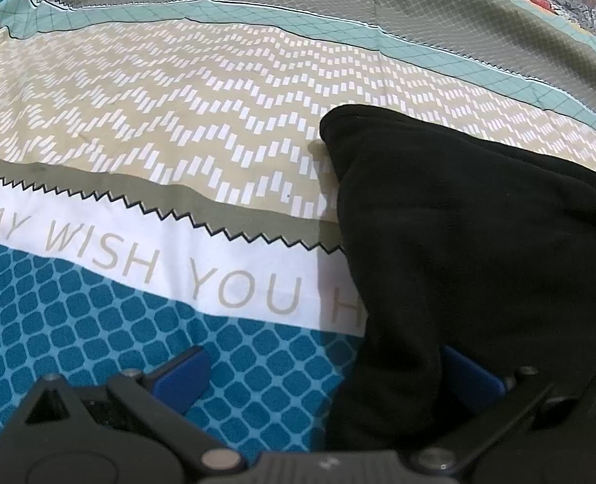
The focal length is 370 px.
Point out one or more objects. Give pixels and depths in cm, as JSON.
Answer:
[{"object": "bed", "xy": [173, 124], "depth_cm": 21.0}]

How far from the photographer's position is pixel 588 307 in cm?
12.0

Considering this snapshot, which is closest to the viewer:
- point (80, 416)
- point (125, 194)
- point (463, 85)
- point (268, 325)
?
point (80, 416)

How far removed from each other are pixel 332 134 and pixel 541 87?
39.4 cm

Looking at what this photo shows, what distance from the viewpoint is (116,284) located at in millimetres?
141

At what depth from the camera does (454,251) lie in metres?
0.137

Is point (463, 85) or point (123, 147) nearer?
point (123, 147)

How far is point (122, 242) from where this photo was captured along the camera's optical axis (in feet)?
0.504

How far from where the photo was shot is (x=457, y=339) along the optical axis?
0.410ft

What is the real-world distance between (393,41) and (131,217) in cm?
36.6

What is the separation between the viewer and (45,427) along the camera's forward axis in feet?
0.190

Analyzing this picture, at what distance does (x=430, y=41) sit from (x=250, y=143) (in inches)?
13.77

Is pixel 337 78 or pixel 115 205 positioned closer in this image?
pixel 115 205

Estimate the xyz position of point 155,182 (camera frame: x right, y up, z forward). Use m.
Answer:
(-0.075, 0.032, 0.179)

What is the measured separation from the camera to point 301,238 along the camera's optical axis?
6.82 inches

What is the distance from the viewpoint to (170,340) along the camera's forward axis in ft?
0.433

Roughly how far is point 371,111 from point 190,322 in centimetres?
15.2

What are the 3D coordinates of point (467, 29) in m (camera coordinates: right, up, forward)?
(0.256, 0.341, 0.457)
